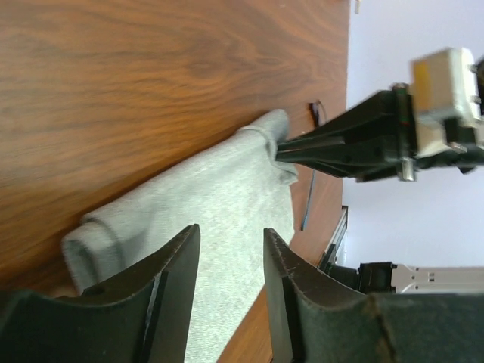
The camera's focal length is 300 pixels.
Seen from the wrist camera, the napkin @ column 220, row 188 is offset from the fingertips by 1 centimeter left.
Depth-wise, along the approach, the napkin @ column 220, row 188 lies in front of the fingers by 7 centimeters.
